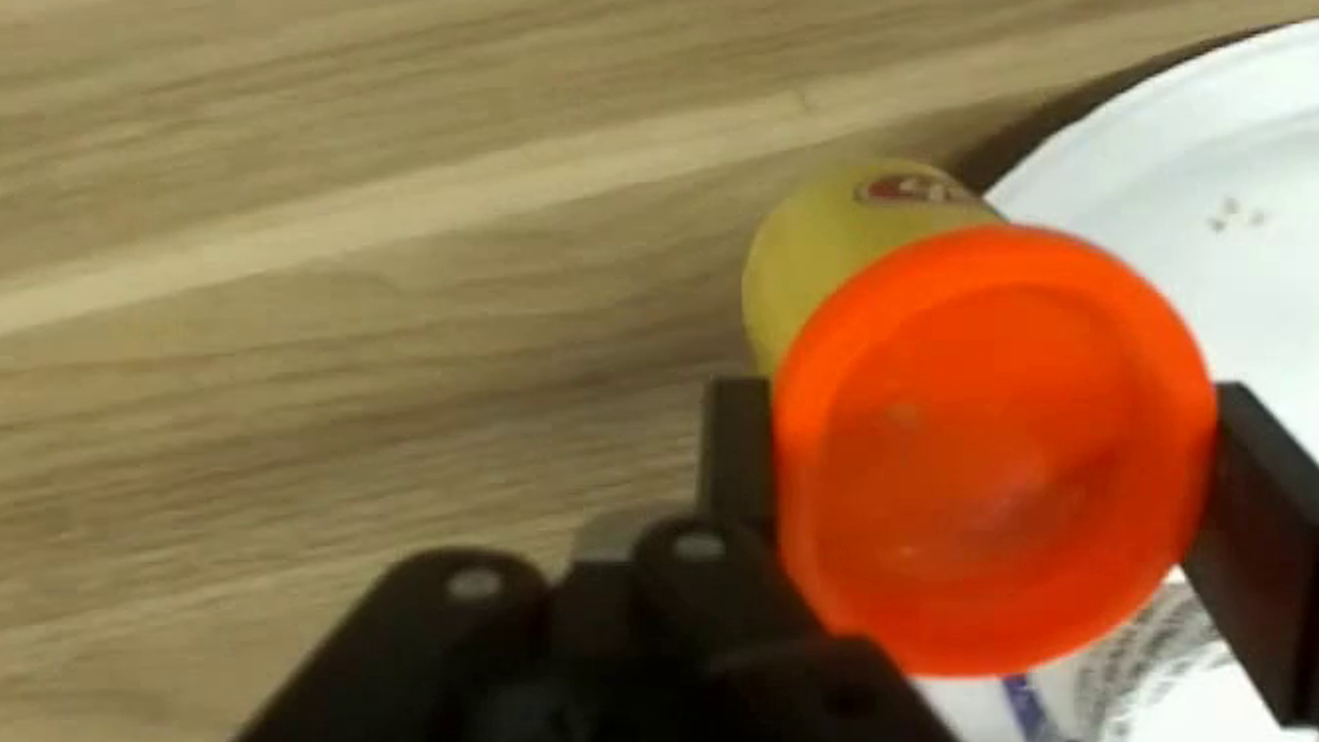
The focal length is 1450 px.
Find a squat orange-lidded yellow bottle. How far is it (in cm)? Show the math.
Position in the image: (997, 477)
Edges: (775, 446), (1208, 377)
Size in pixels = sqrt((1208 - 775)**2 + (446 - 377)**2) = 438 px
True size ~ 4.7 cm
Distance = focal length * true size / size in pixels = 1450 * 4.7 / 438 = 15.6 cm
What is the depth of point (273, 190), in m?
0.263
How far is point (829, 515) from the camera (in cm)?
15.3
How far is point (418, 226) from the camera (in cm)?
26.8
